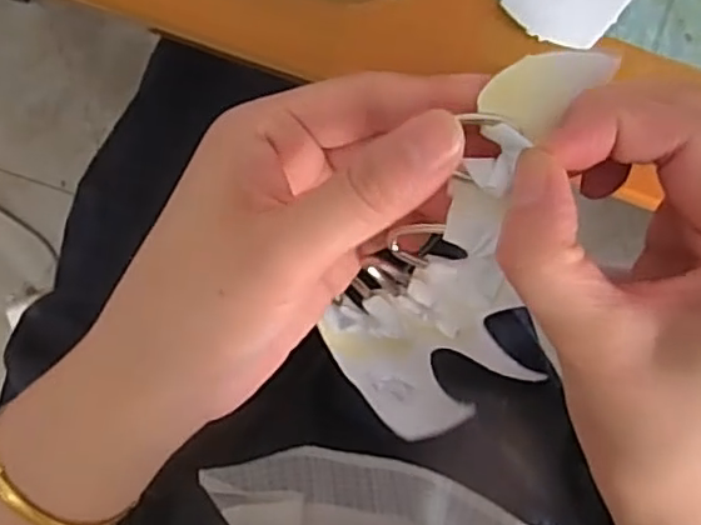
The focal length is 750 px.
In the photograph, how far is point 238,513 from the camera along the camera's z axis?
1.172 feet

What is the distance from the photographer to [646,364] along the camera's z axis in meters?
0.194

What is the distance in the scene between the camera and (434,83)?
0.674 feet

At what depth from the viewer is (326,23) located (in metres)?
0.266

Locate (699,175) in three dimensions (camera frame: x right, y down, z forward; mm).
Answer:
(85, -22, 183)

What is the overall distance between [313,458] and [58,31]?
74.4cm

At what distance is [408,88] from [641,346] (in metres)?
0.091

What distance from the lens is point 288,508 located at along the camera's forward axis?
1.198 feet

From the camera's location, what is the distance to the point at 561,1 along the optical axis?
0.888 feet

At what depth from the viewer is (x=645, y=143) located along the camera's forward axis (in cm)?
18.5

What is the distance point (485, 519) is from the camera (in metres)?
0.416

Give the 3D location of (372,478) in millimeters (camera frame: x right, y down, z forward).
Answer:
(11, 113, 407)

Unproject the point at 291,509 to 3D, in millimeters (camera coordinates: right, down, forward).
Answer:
(-29, 116, 365)

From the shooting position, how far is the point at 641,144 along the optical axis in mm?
186
